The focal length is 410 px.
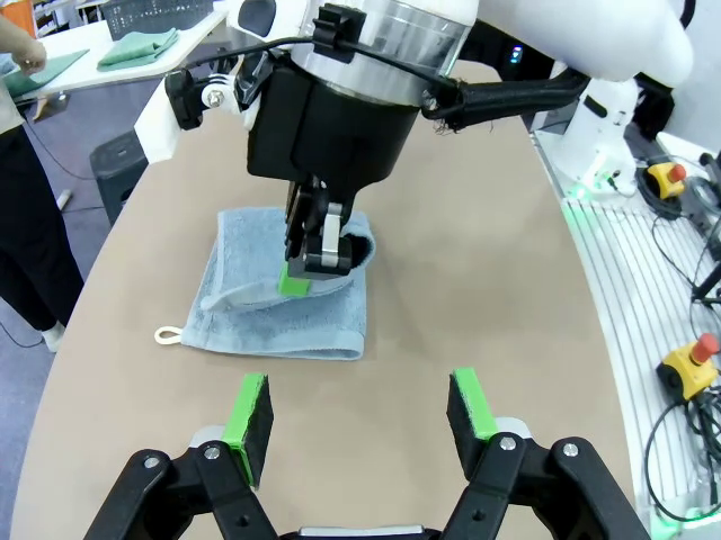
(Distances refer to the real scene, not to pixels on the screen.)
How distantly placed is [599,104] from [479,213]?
42.7 cm

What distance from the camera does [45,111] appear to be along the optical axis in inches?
94.57

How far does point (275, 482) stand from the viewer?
0.991ft

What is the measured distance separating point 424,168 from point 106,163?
1289 millimetres

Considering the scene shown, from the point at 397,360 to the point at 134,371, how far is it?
0.255m

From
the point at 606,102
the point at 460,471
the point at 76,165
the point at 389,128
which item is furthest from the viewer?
the point at 76,165

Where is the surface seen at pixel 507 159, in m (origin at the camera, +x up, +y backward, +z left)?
(0.182, -0.581, -0.227)

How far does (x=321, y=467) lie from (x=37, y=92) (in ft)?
3.735

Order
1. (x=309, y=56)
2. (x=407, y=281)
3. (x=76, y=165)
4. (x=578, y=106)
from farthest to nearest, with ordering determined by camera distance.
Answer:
1. (x=76, y=165)
2. (x=578, y=106)
3. (x=407, y=281)
4. (x=309, y=56)

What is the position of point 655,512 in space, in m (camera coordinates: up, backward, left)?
(-0.321, -0.384, -0.405)

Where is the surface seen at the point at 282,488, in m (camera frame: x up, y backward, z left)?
(-0.172, -0.299, 0.063)

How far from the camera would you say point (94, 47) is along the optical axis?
90.3 centimetres

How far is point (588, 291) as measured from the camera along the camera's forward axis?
17.12 inches

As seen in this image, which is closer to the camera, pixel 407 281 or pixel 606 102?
pixel 407 281

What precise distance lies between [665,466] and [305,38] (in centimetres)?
66.1

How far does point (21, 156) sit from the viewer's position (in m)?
0.662

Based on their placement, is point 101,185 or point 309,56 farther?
point 101,185

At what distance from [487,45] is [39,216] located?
6.726 feet

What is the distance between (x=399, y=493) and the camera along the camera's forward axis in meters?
0.302

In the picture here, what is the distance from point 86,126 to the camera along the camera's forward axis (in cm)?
221.8

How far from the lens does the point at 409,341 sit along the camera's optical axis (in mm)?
388

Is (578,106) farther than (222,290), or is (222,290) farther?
(578,106)

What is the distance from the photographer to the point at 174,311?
394 millimetres
